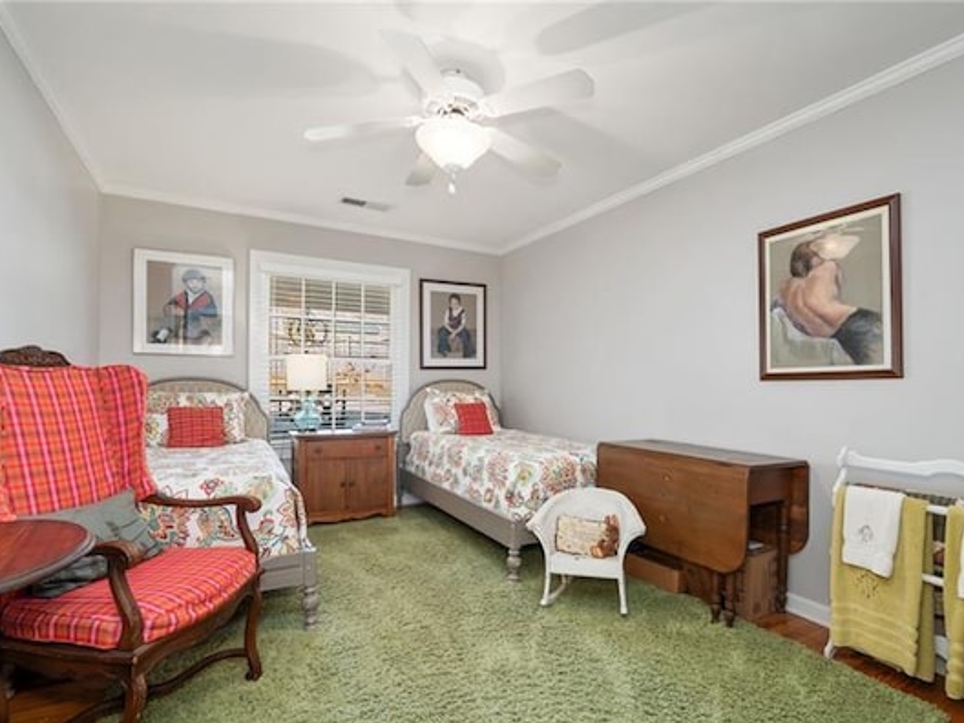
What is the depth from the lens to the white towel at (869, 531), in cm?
220.0
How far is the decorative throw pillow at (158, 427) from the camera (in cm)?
366.1
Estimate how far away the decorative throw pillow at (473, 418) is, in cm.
469.5
